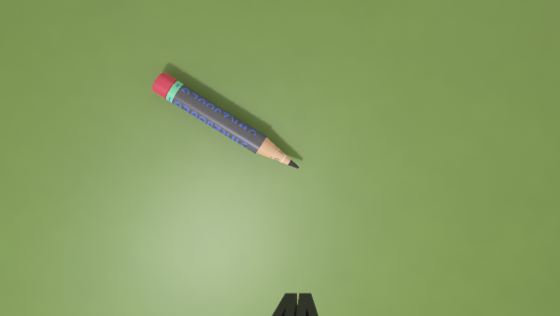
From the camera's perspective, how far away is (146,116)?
434 millimetres

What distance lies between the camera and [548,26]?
380mm

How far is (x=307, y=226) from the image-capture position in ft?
1.464

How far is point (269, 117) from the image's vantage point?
42.4 centimetres

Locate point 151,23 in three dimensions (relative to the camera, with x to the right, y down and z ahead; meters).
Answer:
(-0.103, -0.110, 0.413)

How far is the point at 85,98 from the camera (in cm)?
43.5

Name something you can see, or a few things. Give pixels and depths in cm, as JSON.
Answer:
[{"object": "marker", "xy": [218, 118], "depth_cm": 41.0}]

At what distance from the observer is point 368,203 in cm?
43.5

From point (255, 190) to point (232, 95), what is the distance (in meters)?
0.087

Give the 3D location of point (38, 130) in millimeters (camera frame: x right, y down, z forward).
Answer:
(-206, -24, 447)

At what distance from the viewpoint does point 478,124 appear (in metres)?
0.407

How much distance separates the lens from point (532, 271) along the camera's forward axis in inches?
17.17
